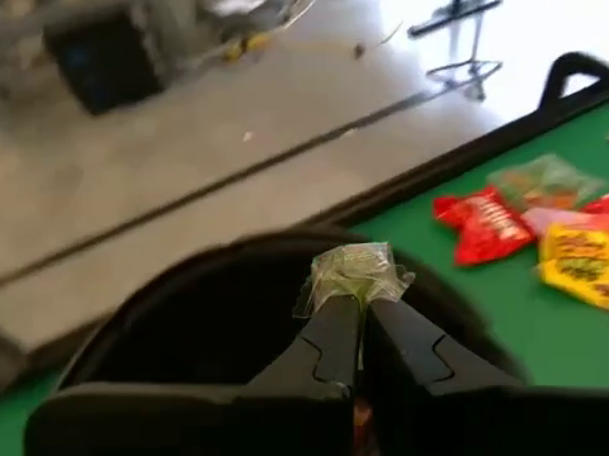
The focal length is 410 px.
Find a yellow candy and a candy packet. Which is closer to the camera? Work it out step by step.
Yellow candy: at (582, 266), depth ~ 29.7 cm
Candy packet: at (495, 233), depth ~ 33.3 cm
Compare the depths: 29.7 < 33.3
Answer: yellow candy
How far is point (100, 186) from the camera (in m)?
1.994
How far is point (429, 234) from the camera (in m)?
0.362
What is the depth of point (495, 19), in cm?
260.9
